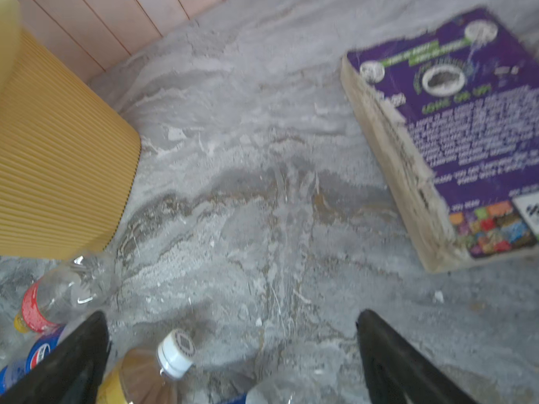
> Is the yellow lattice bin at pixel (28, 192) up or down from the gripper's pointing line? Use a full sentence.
In the gripper's frame, the vertical direction toward the yellow lattice bin at pixel (28, 192) is down.
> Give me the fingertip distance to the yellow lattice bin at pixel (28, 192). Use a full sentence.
The distance separating the yellow lattice bin at pixel (28, 192) from the fingertips is 9.9 in.
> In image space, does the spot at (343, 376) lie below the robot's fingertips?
Yes.
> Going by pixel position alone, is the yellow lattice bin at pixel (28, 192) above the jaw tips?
Yes.
